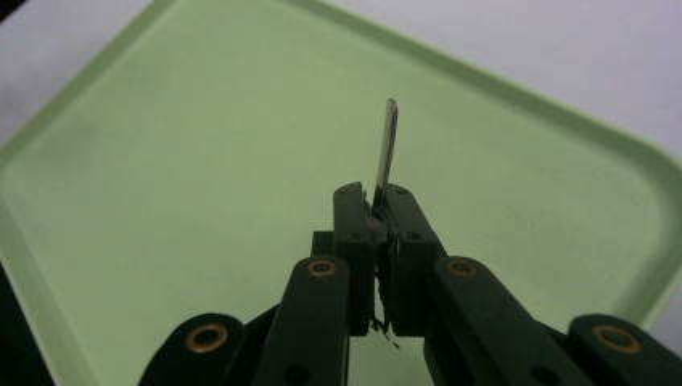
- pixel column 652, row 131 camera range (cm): 16.2
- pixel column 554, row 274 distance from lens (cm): 14.9
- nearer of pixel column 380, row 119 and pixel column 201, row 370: pixel column 201, row 370
